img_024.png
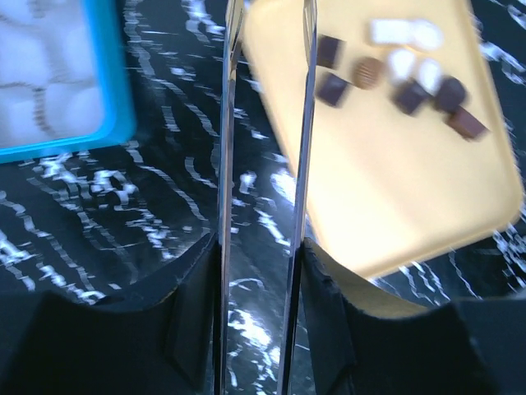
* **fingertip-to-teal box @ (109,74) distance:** 23.1 centimeters.
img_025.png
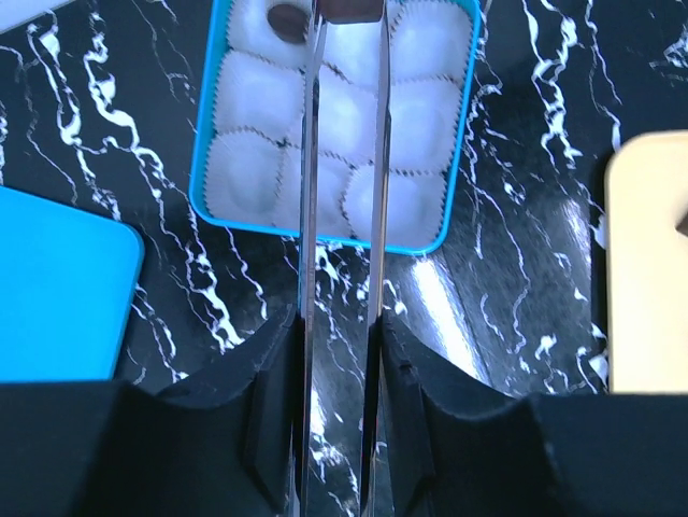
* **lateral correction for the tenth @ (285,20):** Left.
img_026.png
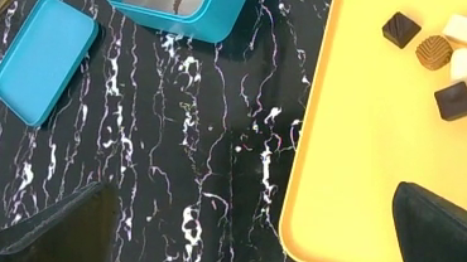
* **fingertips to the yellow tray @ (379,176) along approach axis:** 17.3 centimeters.
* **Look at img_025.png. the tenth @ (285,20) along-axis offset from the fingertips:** 26.1 centimeters.
